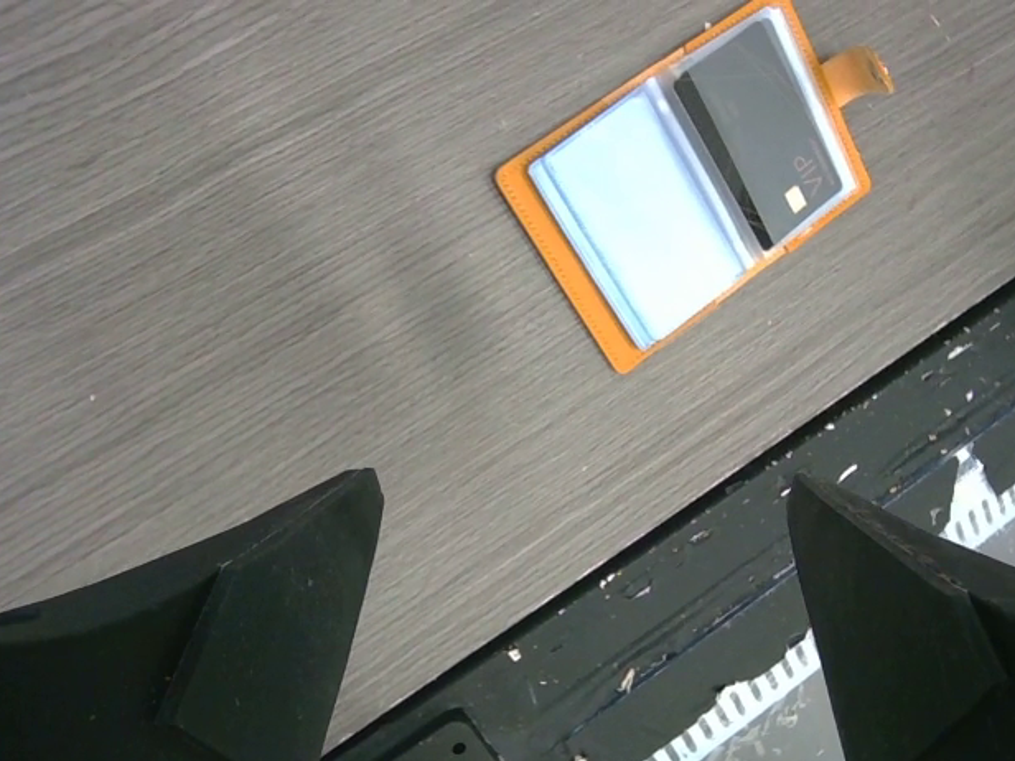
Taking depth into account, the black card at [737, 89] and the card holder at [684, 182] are 4.8 cm apart.
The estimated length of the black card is 8.8 cm.
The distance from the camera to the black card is 31.1 cm.
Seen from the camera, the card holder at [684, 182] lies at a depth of 30.8 cm.
